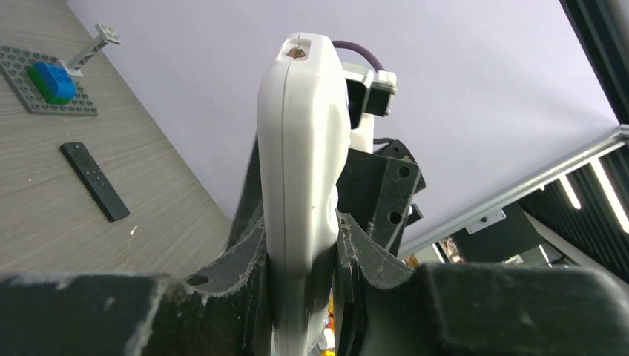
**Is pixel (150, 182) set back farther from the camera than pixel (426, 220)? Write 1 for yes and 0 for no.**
0

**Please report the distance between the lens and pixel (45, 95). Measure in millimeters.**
533

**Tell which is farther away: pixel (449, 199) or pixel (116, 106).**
pixel (449, 199)

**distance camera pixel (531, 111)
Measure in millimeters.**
759

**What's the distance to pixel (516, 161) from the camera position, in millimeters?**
791

